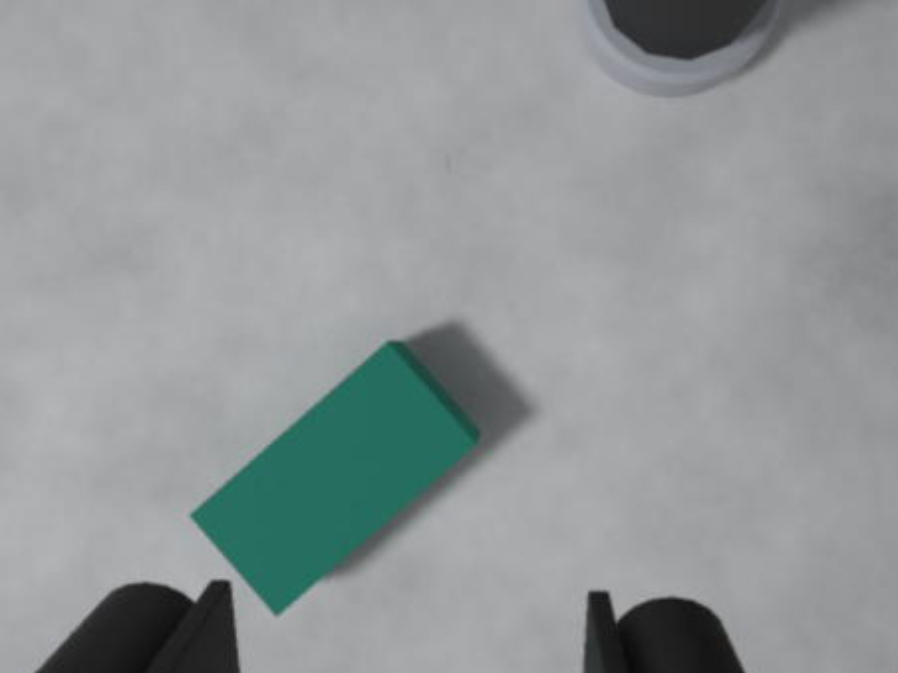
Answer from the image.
fingertips → the block (cm):
20.7
jaw tip to point column 82, row 358 distance (cm):
30.2
point column 74, row 519 left or right of hand:
left
fingertip plane to point column 74, row 519 (cm):
21.3
